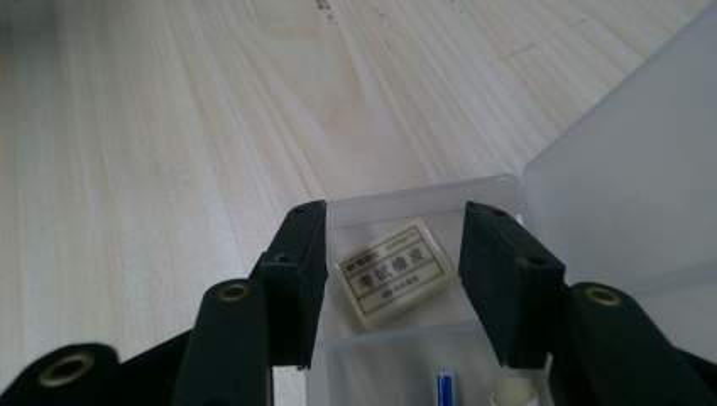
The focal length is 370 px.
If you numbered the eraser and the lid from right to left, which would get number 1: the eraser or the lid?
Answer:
the lid
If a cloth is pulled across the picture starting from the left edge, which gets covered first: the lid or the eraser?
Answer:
the eraser
